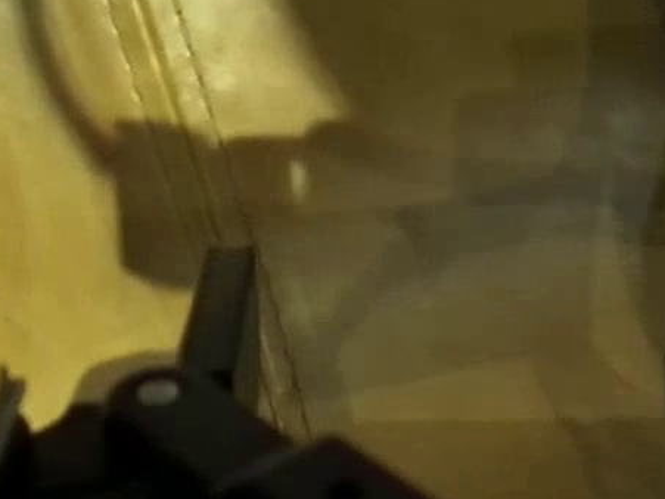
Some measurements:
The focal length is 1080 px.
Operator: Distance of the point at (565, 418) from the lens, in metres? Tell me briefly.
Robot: It's roughly 0.210m from the lens.
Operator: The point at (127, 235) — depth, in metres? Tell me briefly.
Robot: Estimated at 0.203m.
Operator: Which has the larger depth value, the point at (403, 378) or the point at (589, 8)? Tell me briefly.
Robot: The point at (403, 378) is deeper.
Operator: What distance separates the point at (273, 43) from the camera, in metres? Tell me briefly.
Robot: It's 0.189m away.
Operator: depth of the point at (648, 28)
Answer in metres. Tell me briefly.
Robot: I'd say 0.183m.
